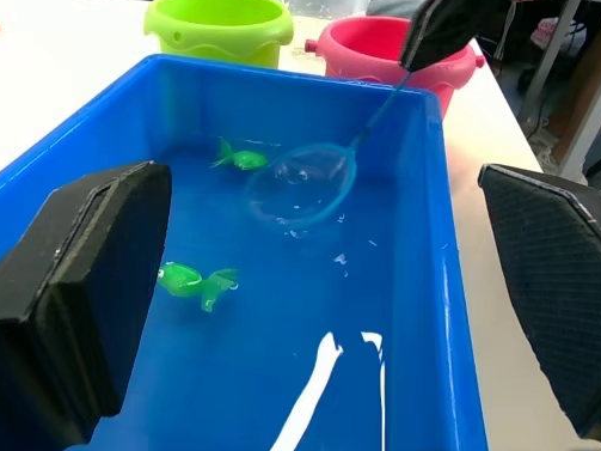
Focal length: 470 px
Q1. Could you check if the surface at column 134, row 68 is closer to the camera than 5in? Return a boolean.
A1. False

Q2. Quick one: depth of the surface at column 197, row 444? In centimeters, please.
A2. 18.4cm

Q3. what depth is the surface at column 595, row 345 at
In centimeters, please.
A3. 6.5cm

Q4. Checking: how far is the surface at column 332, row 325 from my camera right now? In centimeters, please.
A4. 22.7cm

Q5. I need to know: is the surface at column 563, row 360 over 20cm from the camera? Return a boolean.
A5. False

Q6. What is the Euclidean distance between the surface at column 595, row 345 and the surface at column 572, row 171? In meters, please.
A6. 1.440m

